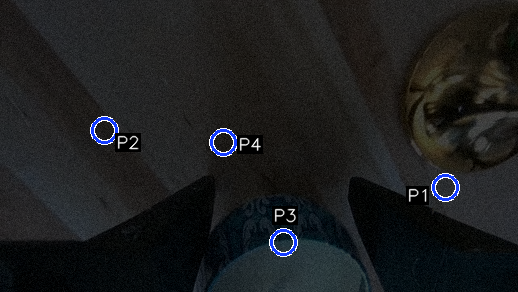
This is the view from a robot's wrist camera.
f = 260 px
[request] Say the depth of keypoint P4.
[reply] 104 mm.
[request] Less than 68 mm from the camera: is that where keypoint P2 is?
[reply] No.
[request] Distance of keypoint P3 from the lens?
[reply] 82 mm.
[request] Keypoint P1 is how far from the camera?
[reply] 120 mm.
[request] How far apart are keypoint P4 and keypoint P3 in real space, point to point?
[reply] 45 mm.
